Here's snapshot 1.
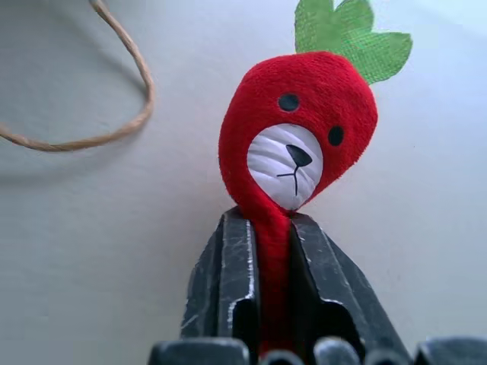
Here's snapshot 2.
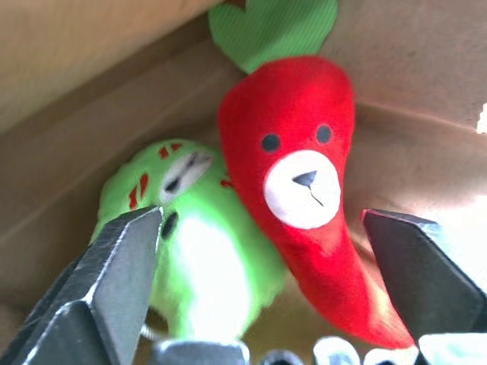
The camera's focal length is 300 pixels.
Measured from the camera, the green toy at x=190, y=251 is 0.116 m away.
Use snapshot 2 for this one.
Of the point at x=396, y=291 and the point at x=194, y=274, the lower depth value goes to the point at x=396, y=291.
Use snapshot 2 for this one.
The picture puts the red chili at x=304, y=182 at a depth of 0.108 m.
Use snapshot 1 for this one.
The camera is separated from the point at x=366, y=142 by 0.091 m.
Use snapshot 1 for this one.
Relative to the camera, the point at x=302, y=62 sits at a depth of 0.085 m.
